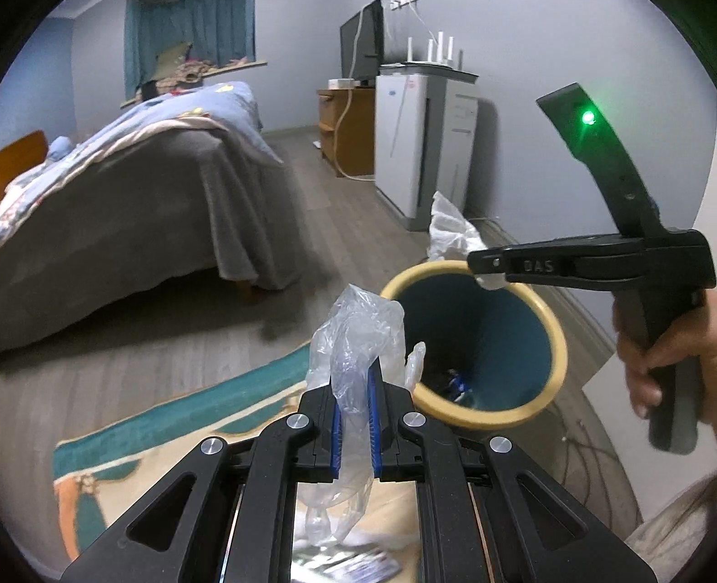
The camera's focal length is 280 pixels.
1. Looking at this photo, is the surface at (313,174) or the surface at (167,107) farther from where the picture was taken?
the surface at (313,174)
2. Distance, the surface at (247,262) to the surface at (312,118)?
2.76 m
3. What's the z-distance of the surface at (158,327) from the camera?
0.65 m
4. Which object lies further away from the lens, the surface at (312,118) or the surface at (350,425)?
the surface at (312,118)
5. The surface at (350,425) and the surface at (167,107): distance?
0.75 m
